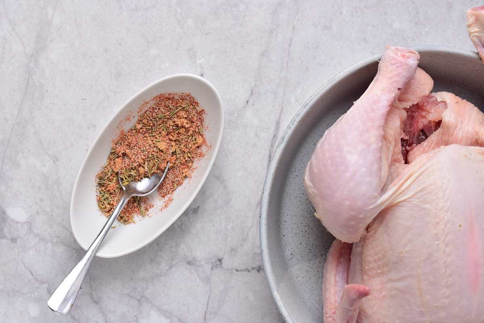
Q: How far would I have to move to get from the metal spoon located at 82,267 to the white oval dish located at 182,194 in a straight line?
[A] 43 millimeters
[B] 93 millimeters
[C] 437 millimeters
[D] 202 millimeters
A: B
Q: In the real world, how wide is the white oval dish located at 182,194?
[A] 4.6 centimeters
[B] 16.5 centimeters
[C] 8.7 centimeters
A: C
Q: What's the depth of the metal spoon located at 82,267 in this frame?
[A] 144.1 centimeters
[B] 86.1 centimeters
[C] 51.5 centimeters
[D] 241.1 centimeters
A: C
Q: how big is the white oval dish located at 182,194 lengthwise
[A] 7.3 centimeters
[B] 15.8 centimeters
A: B
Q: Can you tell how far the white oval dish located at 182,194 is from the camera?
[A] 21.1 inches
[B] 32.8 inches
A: A
